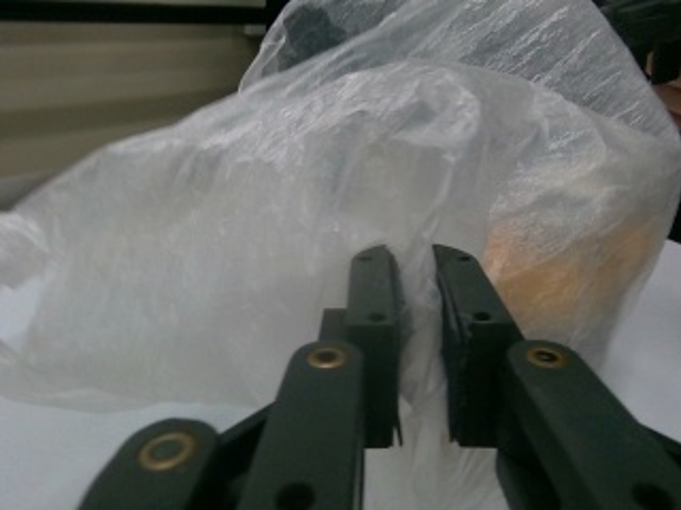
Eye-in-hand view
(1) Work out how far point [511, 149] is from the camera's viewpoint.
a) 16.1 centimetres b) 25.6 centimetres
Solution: a
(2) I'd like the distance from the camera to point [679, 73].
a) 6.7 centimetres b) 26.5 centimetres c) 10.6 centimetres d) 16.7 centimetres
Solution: b
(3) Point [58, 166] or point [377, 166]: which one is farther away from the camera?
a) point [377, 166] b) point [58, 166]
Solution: b
